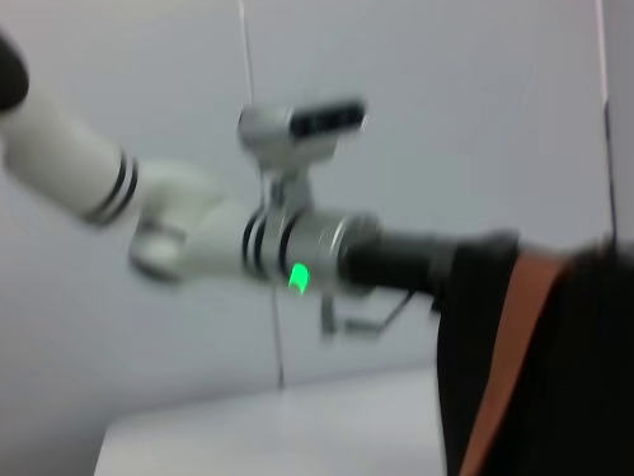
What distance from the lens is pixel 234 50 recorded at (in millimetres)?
832

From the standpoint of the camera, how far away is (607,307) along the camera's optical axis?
305mm

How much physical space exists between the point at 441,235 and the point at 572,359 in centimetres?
59.1

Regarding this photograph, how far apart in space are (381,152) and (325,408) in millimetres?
290

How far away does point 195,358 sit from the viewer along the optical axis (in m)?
0.865

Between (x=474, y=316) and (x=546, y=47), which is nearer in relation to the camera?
(x=474, y=316)

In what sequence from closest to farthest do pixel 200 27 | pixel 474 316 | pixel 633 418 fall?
1. pixel 633 418
2. pixel 474 316
3. pixel 200 27

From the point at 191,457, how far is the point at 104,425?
0.514ft

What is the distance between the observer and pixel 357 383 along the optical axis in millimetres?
899

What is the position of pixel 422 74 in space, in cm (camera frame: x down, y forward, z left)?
(-18.7, 87.3, -12.0)

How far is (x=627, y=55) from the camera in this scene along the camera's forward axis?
0.893m

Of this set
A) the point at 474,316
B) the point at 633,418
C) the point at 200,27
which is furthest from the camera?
the point at 200,27

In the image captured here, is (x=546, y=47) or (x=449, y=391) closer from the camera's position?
(x=449, y=391)

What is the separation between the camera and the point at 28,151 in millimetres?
512

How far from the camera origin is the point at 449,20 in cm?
87.1

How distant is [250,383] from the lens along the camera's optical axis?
34.66 inches

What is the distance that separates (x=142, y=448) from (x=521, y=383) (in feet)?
1.777

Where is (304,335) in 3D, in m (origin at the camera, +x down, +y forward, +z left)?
(0.112, 0.882, 0.015)

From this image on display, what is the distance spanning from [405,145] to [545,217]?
19.3 cm

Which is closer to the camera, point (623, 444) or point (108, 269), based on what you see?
point (623, 444)

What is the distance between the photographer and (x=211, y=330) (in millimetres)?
865

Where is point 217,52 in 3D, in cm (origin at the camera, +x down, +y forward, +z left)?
(-20.2, 83.0, 10.8)

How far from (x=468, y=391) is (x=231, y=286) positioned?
1.745 feet
